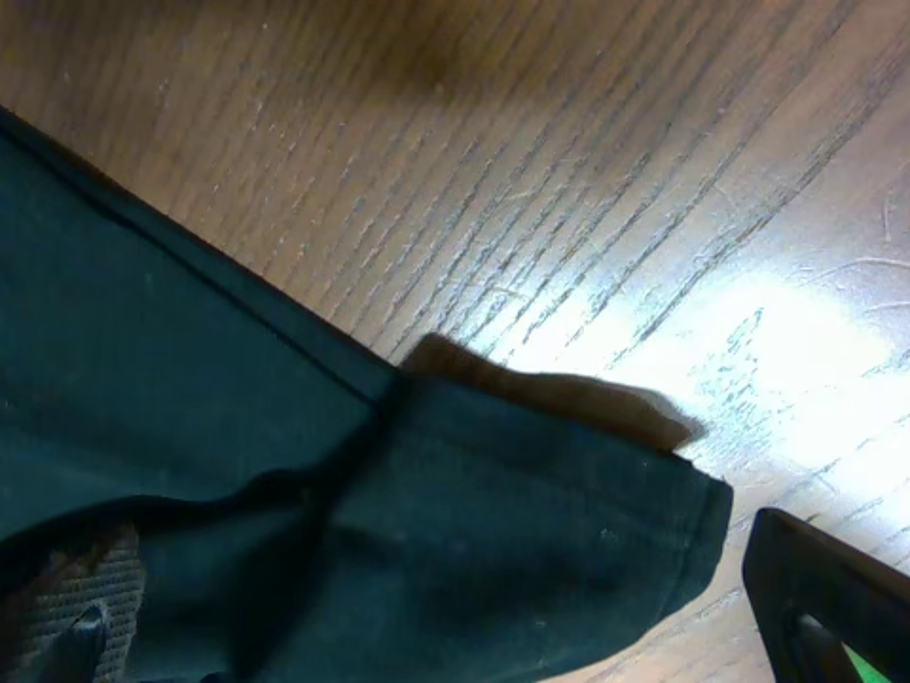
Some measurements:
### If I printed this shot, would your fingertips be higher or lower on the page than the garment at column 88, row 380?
lower

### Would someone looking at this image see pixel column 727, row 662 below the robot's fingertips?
yes

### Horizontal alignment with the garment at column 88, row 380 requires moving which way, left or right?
left

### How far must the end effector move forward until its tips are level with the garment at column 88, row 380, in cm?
7.5

